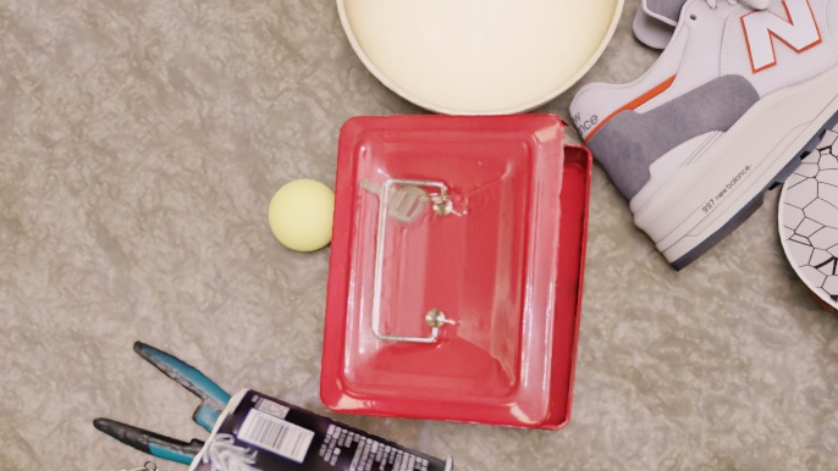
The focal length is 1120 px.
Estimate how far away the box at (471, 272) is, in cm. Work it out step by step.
Edge pixels: (453, 117), (453, 421)
Physical size ≈ 16.1 cm
Size in pixels = 421 − 117 = 304 px
Depth = focal length × physical size / size in pixels = 1120 × 16.1 / 304 = 59.3 cm
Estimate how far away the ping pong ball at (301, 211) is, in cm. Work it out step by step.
Edge pixels: (301, 178), (301, 252)
Physical size ≈ 4.1 cm
Size in pixels = 252 − 178 = 74 px
Depth = focal length × physical size / size in pixels = 1120 × 4.1 / 74 = 62.1 cm
